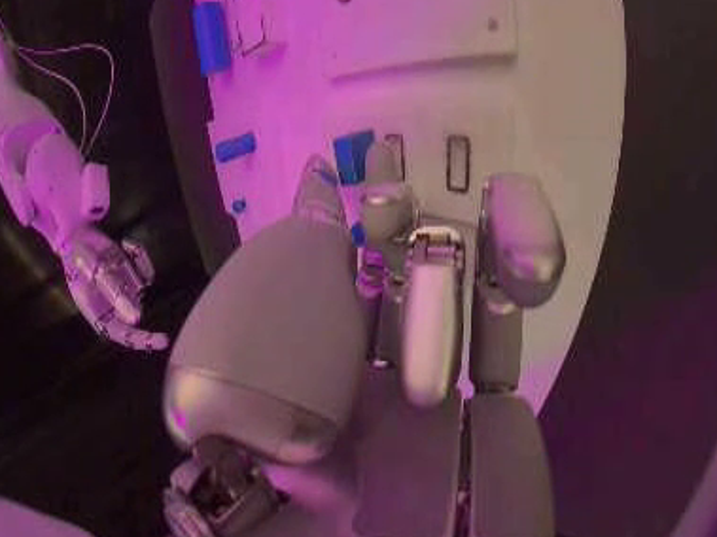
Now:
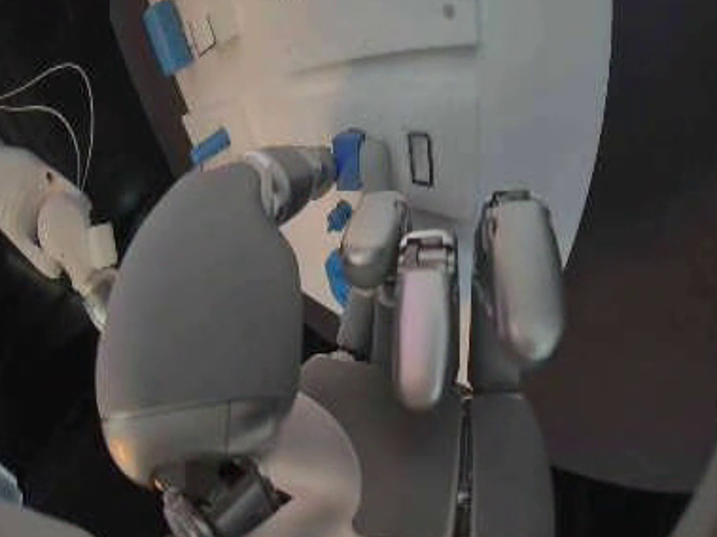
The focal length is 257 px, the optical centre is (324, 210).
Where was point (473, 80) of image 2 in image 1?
[509, 89]
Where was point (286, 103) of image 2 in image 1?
[324, 109]
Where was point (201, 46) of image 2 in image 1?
[247, 45]
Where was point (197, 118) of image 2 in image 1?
[225, 119]
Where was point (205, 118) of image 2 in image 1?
[233, 120]
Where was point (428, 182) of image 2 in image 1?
[464, 188]
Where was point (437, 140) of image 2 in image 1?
[475, 145]
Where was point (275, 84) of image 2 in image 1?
[315, 90]
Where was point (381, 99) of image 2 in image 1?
[422, 105]
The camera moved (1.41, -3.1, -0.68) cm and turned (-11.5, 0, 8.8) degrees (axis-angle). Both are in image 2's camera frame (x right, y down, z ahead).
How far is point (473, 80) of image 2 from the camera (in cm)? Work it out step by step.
In image 1: (509, 89)
Lens distortion: too large to triangulate
Depth ~ 8.6 cm
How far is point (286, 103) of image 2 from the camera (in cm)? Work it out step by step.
In image 1: (324, 109)
Lens distortion: too large to triangulate
Depth ~ 16.4 cm
